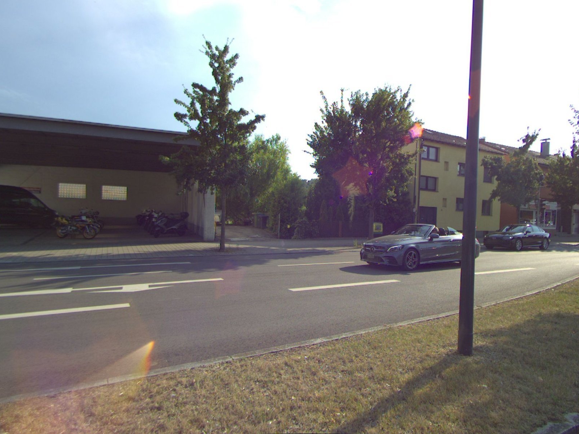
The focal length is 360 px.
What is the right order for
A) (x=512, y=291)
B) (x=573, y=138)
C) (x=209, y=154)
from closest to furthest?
(x=512, y=291)
(x=573, y=138)
(x=209, y=154)

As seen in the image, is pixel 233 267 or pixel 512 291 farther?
pixel 233 267

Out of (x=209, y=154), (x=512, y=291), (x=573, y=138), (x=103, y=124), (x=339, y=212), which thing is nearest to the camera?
(x=512, y=291)

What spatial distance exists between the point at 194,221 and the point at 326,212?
827 cm

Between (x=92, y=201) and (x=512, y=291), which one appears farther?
(x=92, y=201)

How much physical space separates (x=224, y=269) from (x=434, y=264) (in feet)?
21.5

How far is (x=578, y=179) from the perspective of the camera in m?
27.5

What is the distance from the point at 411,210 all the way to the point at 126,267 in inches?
808

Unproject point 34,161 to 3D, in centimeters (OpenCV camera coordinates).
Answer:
(-1939, -408, 2834)

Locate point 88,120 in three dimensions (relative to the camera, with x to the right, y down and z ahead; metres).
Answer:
(-8.60, -3.98, 15.82)

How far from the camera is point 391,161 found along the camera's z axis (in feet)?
63.2

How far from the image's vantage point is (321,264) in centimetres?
1088

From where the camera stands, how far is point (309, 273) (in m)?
9.27

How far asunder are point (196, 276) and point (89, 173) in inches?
1161

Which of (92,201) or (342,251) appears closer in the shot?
(342,251)

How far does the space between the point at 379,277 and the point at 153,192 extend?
3078 centimetres

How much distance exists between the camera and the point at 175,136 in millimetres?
14570

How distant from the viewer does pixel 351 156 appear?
17267mm

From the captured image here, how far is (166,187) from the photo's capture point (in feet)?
117

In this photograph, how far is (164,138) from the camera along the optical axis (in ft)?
57.4

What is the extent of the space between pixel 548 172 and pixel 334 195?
18945 millimetres

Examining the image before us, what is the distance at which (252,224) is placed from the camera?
26397mm

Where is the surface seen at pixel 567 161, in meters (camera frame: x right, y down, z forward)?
(23.56, -4.55, 28.93)
